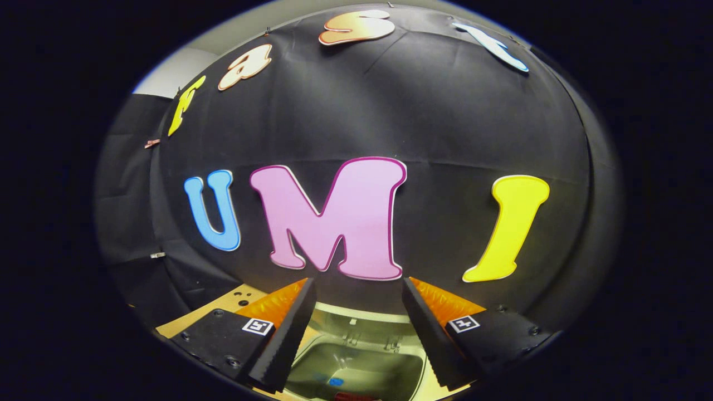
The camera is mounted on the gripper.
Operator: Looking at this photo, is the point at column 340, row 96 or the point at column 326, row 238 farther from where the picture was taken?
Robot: the point at column 326, row 238
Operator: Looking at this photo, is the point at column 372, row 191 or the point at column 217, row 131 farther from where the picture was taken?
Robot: the point at column 217, row 131
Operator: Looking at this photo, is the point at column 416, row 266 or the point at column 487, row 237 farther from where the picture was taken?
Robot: the point at column 416, row 266
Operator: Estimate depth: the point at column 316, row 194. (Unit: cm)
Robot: 34.0 cm
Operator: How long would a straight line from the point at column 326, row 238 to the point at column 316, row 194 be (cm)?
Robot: 10.7 cm
